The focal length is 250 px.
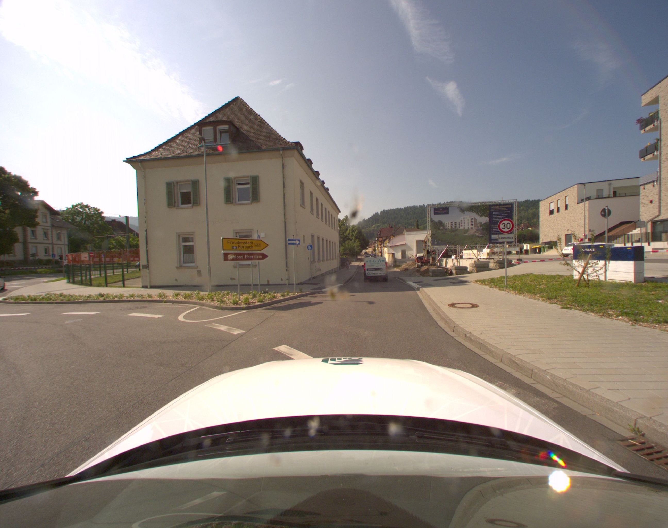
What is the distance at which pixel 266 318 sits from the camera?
700 cm

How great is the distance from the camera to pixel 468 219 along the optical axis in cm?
1956

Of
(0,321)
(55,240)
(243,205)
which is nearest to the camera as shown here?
(0,321)

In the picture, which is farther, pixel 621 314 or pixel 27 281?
pixel 27 281

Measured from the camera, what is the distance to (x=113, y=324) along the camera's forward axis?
677 cm

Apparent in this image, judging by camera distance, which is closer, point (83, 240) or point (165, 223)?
point (165, 223)

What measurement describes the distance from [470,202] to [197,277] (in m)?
20.7

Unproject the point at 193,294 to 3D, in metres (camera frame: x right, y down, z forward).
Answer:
(-7.09, 1.53, 12.21)

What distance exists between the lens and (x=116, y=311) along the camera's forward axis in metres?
8.74

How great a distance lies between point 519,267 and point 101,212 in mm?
101657

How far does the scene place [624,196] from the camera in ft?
119

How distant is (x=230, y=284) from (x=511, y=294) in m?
15.5

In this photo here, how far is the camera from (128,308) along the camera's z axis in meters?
9.13

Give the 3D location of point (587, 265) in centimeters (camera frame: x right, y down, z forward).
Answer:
(783, 10, 786)

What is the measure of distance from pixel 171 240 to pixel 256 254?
1058 cm

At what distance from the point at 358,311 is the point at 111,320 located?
7.18 metres

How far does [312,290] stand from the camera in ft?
42.4

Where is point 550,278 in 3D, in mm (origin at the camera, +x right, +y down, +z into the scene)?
(8625, 654, 10171)

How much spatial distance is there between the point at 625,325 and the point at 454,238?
53.5ft

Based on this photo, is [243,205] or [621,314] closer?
[621,314]

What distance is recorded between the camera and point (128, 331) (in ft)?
19.4

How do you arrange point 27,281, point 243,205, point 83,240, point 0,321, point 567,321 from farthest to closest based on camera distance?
point 83,240, point 27,281, point 243,205, point 0,321, point 567,321

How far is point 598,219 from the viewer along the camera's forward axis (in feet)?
123
